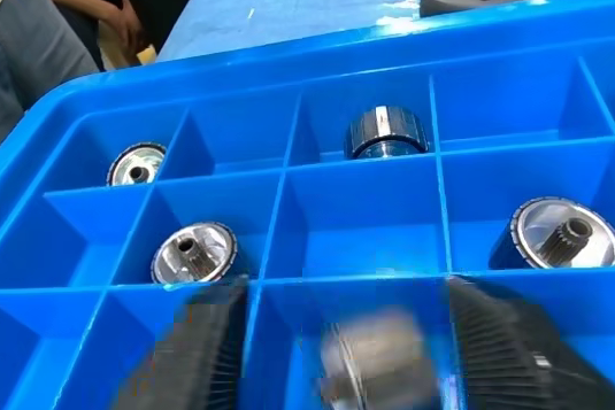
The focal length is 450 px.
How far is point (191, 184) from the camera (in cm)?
16.6
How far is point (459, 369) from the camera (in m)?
0.101
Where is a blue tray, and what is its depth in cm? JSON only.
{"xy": [51, 309], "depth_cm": 15.6}
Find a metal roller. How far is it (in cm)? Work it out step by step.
Location: (387, 131)
Edge pixels: (346, 133), (423, 130)
Apparent span = sqrt((423 - 346)^2 + (133 - 130)^2) = 77 px
Physical span: about 2.7 cm
Distance = focal length * physical span / apparent span = 450 * 2.7 / 77 = 15.8 cm
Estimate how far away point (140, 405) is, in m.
0.063
